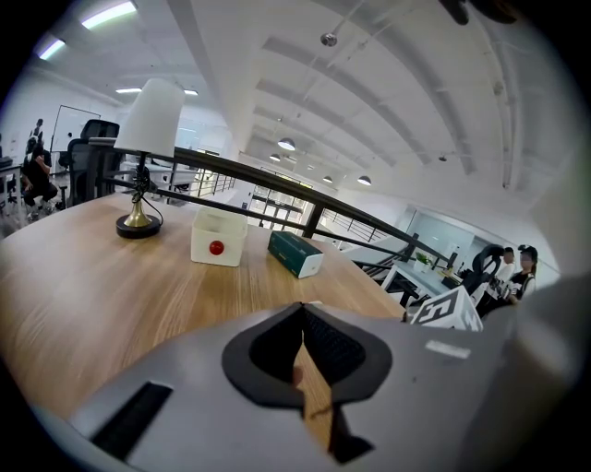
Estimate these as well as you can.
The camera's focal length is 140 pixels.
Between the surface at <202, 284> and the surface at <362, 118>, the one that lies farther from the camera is the surface at <362, 118>.
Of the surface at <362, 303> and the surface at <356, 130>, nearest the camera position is the surface at <362, 303>.
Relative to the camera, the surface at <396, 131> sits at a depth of 2.7 meters.
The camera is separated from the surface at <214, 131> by 3.6 meters.
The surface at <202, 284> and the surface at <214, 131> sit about 5.6 meters from each other.
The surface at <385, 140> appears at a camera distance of 3.3 meters.
